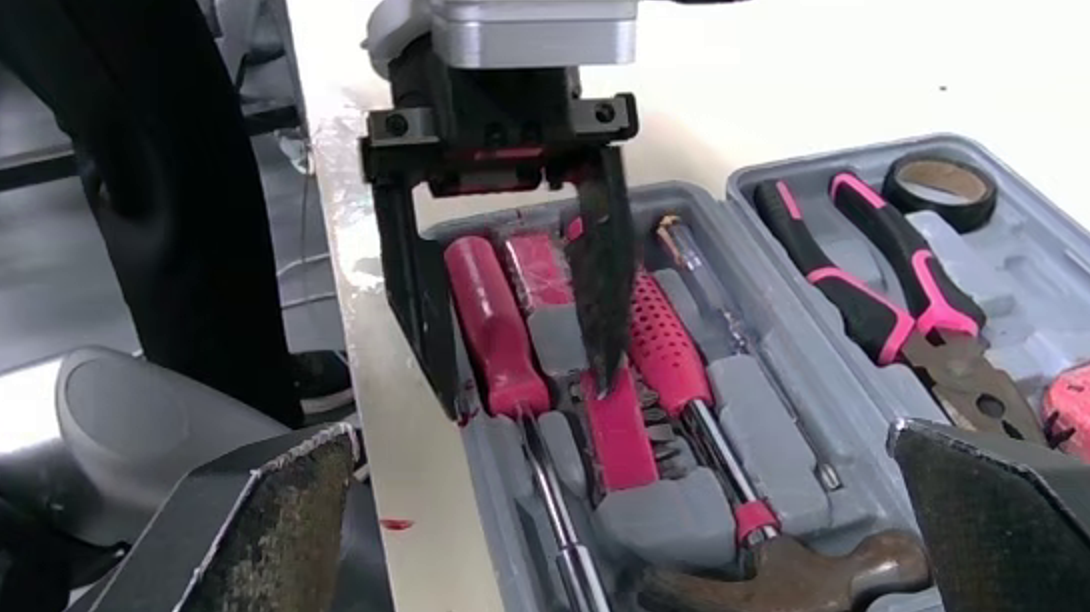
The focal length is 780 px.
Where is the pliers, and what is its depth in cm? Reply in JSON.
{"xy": [933, 335], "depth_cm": 25.8}
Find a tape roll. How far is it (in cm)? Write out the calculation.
Pixel: (923, 181)
Edges: (890, 170), (995, 209)
Size in the image = √((995 - 890)² + (209 - 170)²) = 112 px
Physical size ≈ 4.2 cm
Depth = focal length × physical size / size in the image = 780 × 4.2 / 112 = 29.2 cm
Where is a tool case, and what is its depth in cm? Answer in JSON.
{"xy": [1071, 295], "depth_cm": 26.9}
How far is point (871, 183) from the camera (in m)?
0.316
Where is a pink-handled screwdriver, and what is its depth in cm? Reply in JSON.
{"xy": [493, 325], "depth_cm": 26.1}
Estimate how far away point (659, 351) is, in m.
0.250
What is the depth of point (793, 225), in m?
0.293
